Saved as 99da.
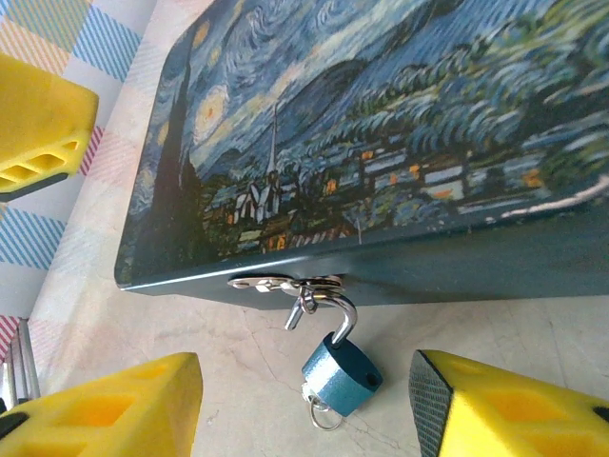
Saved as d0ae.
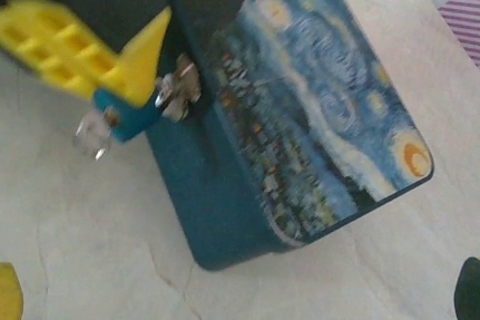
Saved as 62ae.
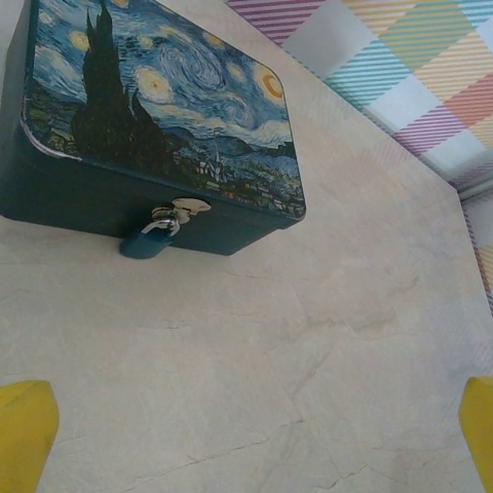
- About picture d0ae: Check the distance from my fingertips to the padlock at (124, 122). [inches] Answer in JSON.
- {"value_in": 4.1}
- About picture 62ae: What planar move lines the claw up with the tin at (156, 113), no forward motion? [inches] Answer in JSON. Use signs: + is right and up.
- {"right_in": -2.0, "up_in": 1.7}
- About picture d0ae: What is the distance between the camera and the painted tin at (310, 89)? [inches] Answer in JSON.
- {"value_in": 8.7}
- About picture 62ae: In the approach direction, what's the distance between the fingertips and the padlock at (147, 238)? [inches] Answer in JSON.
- {"value_in": 5.9}
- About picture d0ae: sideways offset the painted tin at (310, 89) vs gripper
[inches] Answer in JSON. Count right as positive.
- {"right_in": 1.5}
